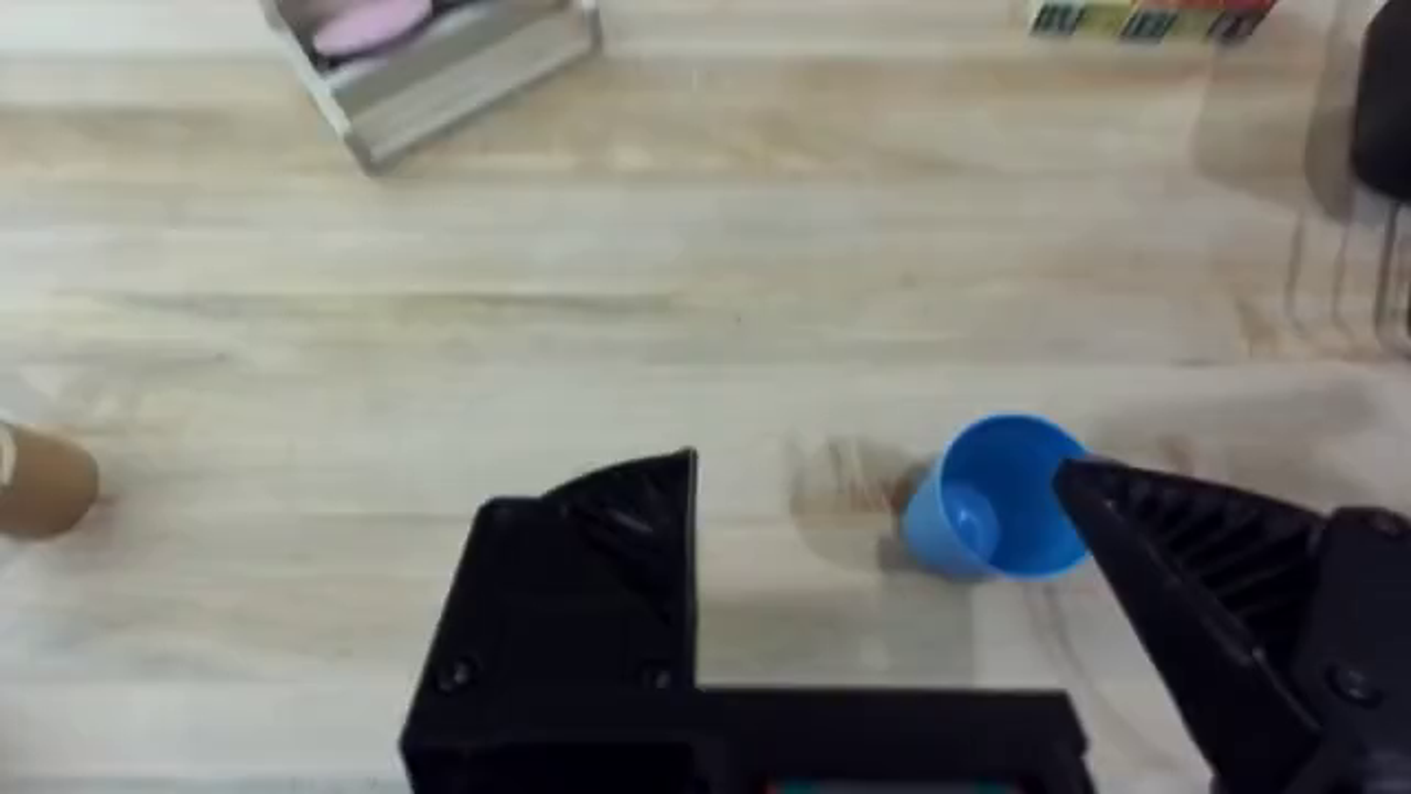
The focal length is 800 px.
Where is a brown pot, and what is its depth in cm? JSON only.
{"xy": [34, 479], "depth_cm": 42.6}
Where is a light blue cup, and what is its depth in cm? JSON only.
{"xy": [995, 497], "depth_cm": 45.1}
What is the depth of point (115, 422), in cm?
48.9
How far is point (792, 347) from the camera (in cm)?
49.8
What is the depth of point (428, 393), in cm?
49.2
